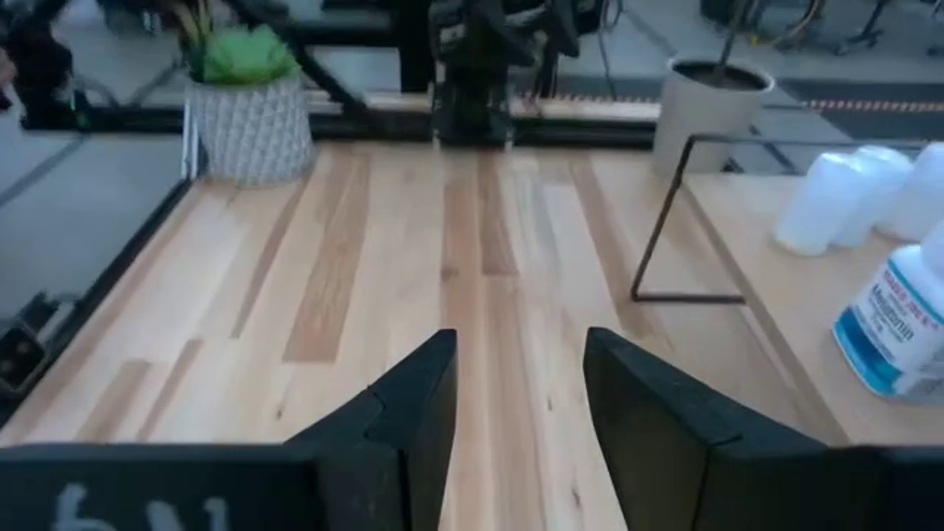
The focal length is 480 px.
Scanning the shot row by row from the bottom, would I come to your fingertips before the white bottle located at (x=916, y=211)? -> Yes.
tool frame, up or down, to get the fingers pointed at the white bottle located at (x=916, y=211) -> Down.
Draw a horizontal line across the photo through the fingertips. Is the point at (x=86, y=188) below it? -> No.
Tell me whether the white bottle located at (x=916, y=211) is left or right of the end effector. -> Right!
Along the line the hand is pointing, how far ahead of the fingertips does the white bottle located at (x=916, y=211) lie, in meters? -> About 0.223 m.
